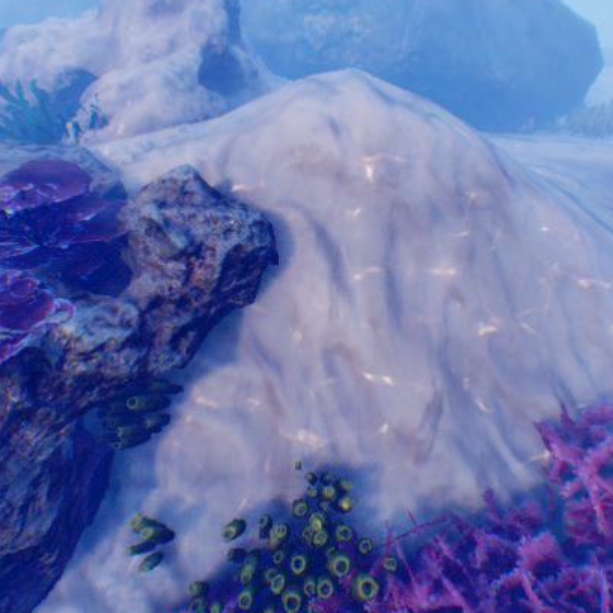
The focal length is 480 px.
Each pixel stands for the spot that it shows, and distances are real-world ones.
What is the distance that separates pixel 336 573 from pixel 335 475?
991mm

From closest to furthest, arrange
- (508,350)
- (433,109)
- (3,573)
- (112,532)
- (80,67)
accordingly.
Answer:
(3,573)
(112,532)
(508,350)
(433,109)
(80,67)

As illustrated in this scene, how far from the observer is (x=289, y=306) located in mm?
5726

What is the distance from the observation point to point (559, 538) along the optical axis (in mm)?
5762

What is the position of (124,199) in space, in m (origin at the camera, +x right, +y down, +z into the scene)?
(-2.52, -1.50, 6.49)

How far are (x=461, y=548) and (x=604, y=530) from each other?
1.65m

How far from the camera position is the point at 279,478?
569 centimetres

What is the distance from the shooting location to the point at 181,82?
8691 mm

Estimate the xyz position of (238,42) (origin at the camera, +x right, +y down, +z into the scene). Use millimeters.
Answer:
(-1684, -6551, 11164)

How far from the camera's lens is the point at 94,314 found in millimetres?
4789

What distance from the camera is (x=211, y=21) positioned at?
31.2ft

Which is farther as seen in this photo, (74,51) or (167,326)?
(74,51)

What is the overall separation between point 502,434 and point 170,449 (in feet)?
13.0

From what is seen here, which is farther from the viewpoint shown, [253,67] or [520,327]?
[253,67]

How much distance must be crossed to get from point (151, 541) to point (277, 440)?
1678 mm

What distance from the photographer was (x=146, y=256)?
5.27 meters

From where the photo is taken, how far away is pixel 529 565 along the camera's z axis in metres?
5.19

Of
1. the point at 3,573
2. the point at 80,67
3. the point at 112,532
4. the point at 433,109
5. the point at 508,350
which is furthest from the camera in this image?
the point at 80,67

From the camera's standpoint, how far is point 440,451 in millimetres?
5825

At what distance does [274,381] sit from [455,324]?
7.36 ft

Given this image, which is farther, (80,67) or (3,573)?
(80,67)

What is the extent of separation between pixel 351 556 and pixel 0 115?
1104cm

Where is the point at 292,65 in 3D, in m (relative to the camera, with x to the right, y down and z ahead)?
(-0.45, -7.90, 14.81)
